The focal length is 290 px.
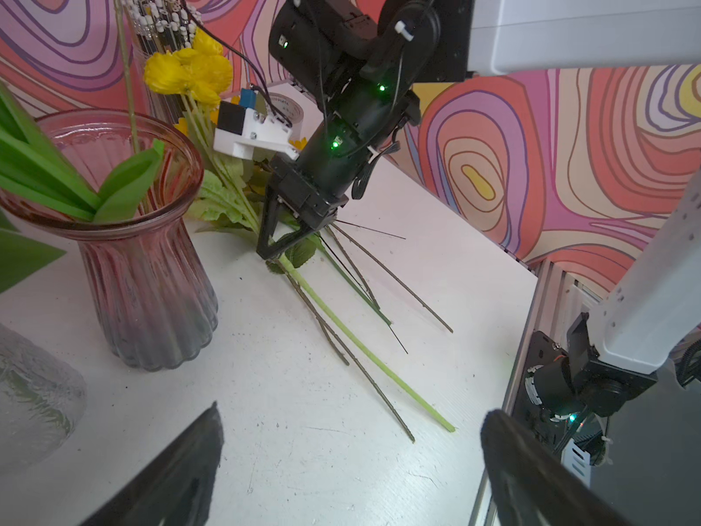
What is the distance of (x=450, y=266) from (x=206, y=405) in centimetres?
41.7

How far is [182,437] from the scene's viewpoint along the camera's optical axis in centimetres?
8.0

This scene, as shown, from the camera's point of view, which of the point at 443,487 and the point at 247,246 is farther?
the point at 247,246

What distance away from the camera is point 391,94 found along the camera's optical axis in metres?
0.225

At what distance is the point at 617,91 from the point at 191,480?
657 mm

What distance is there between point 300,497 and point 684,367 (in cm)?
72.4

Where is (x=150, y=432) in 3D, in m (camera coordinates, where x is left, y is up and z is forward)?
(0.189, -0.149, 0.279)

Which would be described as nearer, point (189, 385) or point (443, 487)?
point (189, 385)

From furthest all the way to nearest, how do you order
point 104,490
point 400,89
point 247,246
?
point 247,246, point 104,490, point 400,89

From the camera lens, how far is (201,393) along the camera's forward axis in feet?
1.010

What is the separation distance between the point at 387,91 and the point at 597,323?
33.0 cm

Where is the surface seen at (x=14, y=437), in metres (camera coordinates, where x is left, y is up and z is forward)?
(0.236, -0.115, 0.208)

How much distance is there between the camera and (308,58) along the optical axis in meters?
0.230

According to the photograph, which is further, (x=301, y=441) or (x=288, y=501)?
(x=301, y=441)

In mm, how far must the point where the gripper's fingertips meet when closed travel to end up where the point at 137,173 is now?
141

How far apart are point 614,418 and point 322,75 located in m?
0.602

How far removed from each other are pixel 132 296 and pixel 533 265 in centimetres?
73.2

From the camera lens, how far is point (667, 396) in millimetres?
515

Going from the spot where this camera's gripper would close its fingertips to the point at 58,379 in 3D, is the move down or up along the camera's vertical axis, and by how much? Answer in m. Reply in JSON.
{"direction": "down", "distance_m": 0.038}

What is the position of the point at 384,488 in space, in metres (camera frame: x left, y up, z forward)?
(-0.036, -0.222, 0.313)

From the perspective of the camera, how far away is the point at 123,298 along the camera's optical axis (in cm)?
22.0

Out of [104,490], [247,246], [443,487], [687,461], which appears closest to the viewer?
[104,490]

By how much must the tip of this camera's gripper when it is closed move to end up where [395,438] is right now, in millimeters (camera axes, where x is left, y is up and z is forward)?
(-52, -141, 247)

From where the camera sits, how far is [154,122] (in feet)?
0.647

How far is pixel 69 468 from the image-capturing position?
0.821ft

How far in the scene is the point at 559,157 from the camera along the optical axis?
1.747 feet

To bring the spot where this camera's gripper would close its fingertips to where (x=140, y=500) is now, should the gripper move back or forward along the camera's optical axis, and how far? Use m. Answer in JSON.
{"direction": "back", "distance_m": 0.034}
